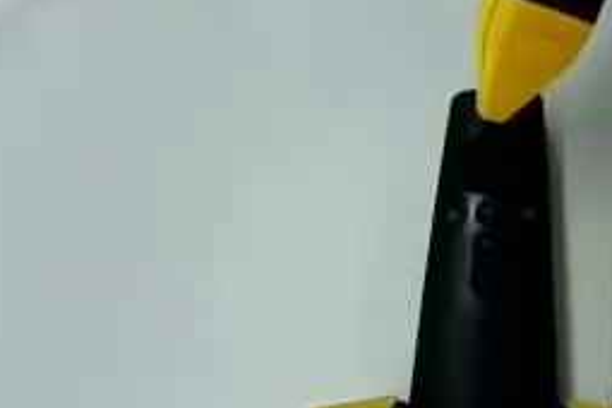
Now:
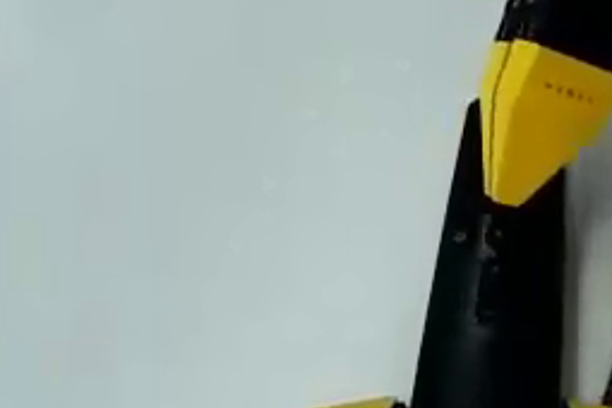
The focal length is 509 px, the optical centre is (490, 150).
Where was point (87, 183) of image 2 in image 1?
[51, 238]
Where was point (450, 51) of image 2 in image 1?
[398, 62]
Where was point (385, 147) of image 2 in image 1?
[353, 160]
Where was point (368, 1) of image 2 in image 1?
[307, 23]
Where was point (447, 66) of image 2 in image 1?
[398, 76]
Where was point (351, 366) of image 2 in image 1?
[367, 374]
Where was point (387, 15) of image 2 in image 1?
[329, 35]
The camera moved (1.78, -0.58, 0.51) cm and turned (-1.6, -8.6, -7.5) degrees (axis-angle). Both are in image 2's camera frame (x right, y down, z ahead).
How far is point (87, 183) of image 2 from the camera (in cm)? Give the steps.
Same point in image 1: (51, 238)
Lens distortion: too large to triangulate
Depth ≈ 18.6 cm
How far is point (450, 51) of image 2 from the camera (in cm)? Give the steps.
Same point in image 1: (398, 62)
Lens distortion: small
Without the rotation = (398, 62) rotated by (1.6, 8.6, 7.5) degrees = (488, 42)
Disparity in x = 488 - 450 = 38 px
Pixels from centre = 488 - 490 = -2 px
Depth = (focal length · move right - pixels from centre · move ahead) / disparity = (509 · 1.78 - (-2) · 0.51) / 38 = (906.02 - (-1.02)) / 38 = 907.04 / 38 = 23.9 cm
